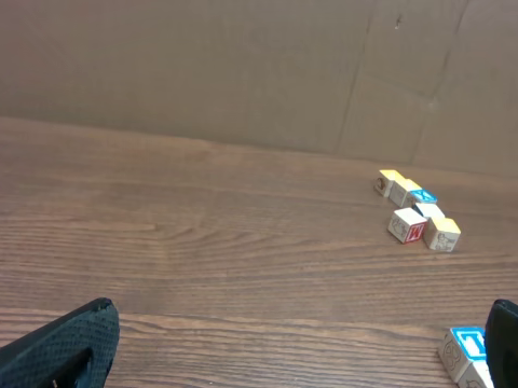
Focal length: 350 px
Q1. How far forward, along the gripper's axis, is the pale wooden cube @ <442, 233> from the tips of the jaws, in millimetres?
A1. 284 mm

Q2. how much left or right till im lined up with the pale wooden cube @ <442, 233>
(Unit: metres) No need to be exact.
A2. right: 0.17 m

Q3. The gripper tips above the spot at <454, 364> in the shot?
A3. yes

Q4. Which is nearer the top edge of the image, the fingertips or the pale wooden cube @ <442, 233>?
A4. the pale wooden cube @ <442, 233>

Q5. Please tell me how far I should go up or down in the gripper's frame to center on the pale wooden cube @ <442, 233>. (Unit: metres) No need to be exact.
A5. down: 0.15 m

